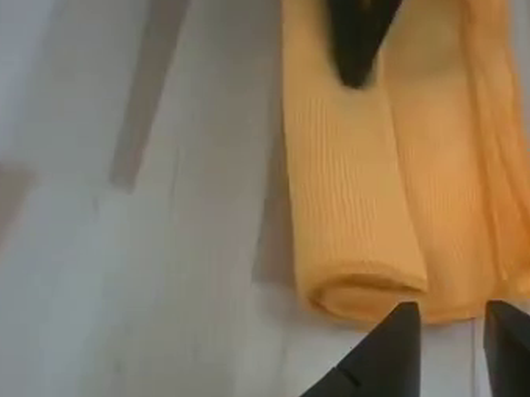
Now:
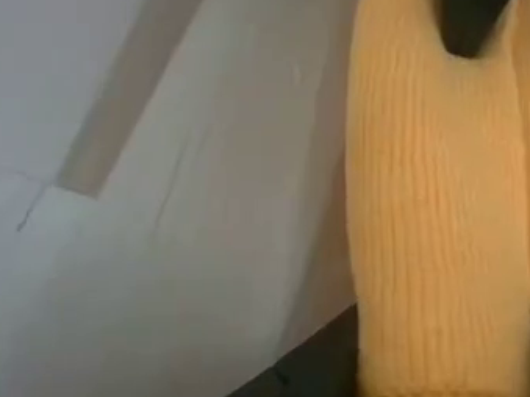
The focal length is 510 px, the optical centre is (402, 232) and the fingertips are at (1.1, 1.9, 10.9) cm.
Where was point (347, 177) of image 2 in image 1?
[289, 170]
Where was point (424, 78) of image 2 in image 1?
[330, 106]
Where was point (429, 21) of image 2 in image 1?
[329, 69]
